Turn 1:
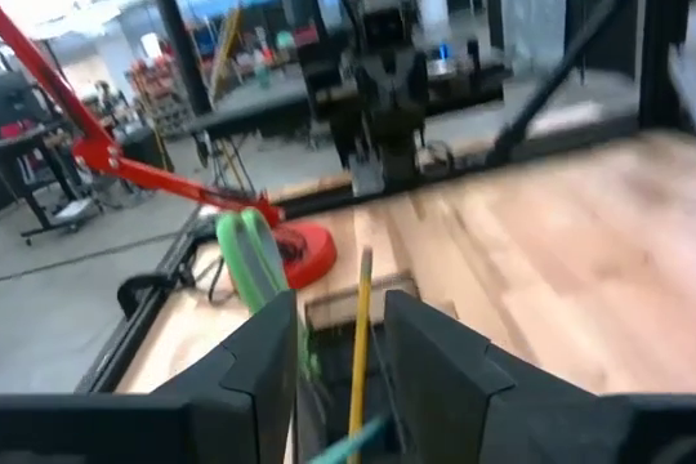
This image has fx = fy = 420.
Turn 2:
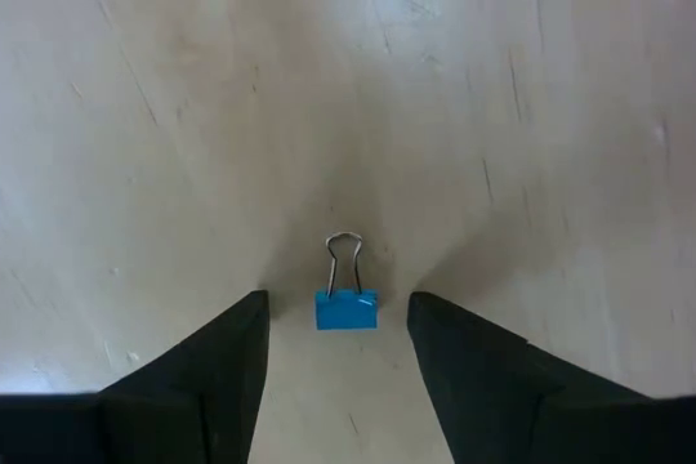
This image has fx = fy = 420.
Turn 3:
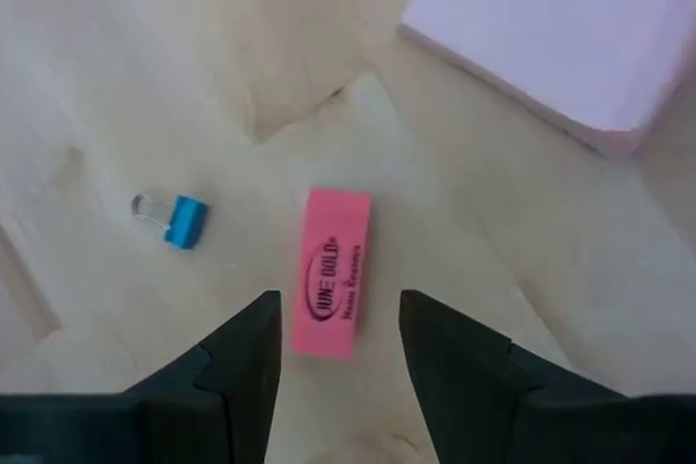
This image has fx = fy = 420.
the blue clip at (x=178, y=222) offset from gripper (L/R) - 5.1 centimeters left
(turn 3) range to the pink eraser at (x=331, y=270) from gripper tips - 2.5 centimeters
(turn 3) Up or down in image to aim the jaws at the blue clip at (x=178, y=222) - up
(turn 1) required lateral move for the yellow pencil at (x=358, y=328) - right
